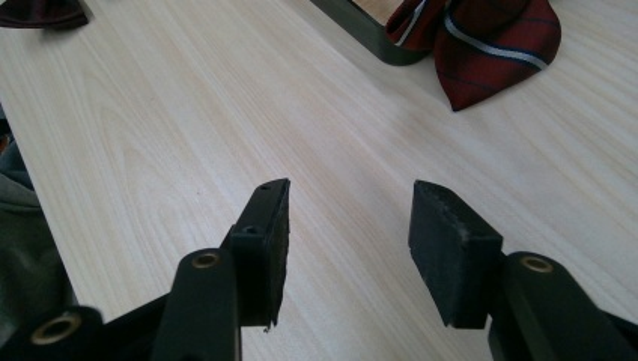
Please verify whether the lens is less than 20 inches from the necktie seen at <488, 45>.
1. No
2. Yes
2
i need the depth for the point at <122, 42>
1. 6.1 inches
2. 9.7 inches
2
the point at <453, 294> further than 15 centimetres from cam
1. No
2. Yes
1
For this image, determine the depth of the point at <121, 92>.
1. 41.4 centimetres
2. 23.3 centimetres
2
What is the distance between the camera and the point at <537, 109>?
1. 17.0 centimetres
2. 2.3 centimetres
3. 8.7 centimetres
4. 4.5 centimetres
1
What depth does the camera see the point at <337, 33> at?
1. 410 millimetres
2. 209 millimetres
2
